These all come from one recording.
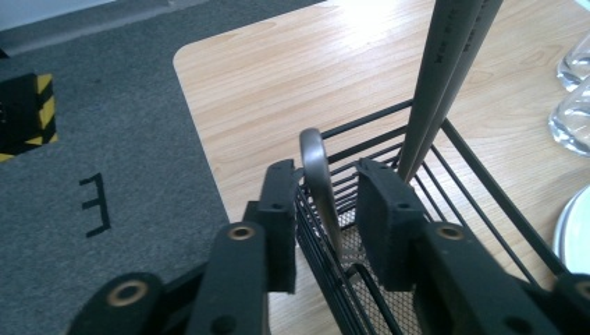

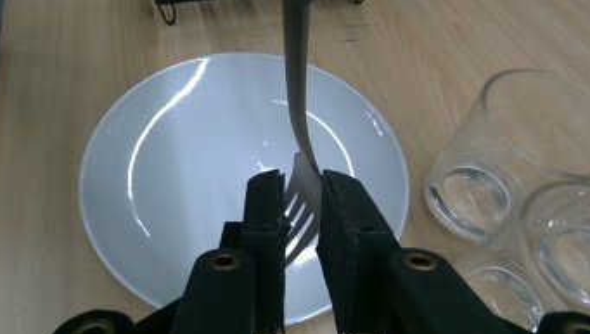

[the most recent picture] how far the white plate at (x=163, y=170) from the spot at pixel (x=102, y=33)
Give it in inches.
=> Estimated: 6.6 inches.
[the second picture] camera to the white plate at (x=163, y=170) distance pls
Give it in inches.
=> The depth is 9.6 inches.
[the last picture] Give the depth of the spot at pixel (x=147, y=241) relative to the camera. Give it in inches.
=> Close to 8.3 inches.
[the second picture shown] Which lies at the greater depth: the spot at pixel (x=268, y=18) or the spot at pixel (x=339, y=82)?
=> The spot at pixel (x=268, y=18) is the more distant one.
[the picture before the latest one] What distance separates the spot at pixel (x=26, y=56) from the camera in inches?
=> Close to 46.0 inches.
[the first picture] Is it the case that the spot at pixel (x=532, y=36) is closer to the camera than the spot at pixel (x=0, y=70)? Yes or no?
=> yes
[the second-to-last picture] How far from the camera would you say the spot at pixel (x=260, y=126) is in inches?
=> Estimated at 11.9 inches.
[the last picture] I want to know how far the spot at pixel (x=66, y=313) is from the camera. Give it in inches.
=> The camera is 7.6 inches from the spot at pixel (x=66, y=313).
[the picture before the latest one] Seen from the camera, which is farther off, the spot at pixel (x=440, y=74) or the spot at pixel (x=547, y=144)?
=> The spot at pixel (x=547, y=144), I'd say.
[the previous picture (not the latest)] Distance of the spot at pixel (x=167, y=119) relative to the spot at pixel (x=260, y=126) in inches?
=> It's about 33.3 inches.
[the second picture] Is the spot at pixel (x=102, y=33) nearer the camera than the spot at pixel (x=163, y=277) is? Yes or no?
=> no
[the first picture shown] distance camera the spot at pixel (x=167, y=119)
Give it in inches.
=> Approximately 40.7 inches.
